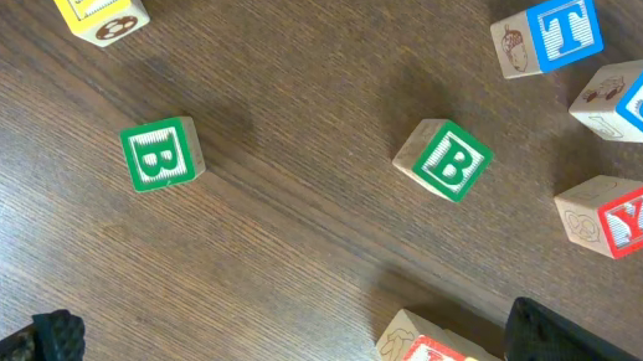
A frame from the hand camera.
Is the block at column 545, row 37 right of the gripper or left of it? right
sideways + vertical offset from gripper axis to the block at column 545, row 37 4.8 in right, 2.1 in up
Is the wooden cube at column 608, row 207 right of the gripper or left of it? right
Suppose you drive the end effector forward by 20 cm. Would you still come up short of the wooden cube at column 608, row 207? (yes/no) no
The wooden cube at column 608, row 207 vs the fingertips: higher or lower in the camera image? higher
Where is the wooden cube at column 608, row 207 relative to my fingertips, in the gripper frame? 6.5 in right, 1.0 in down, 4.1 in forward
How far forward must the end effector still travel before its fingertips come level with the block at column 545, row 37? 5.0 in
